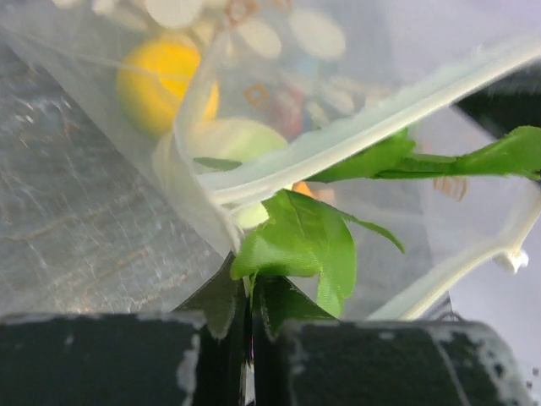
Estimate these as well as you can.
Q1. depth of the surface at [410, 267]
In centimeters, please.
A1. Roughly 64.1 cm.

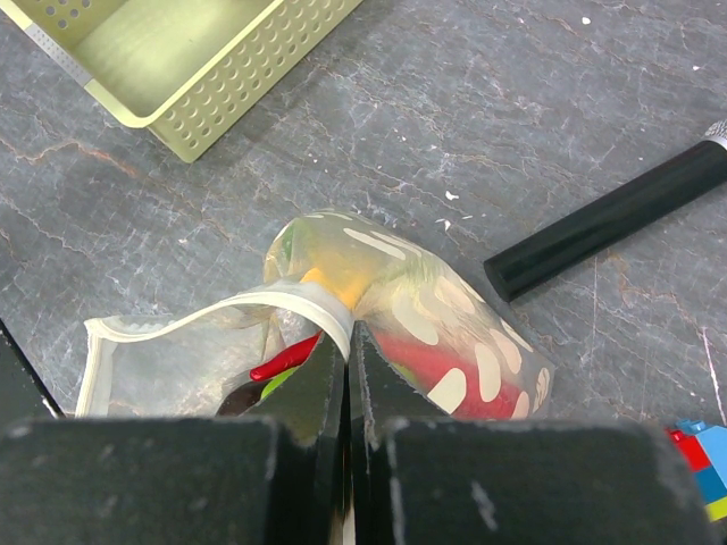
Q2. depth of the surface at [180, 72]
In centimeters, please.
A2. Roughly 44.9 cm.

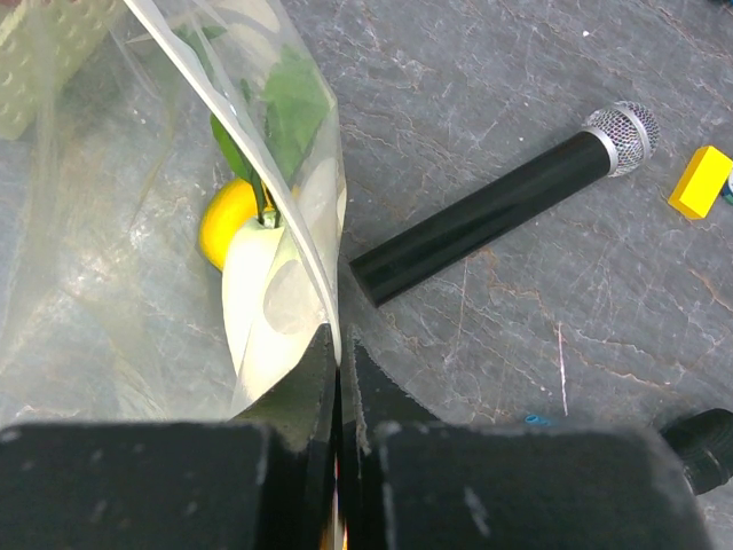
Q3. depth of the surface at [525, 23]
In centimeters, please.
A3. Roughly 36.8 cm.

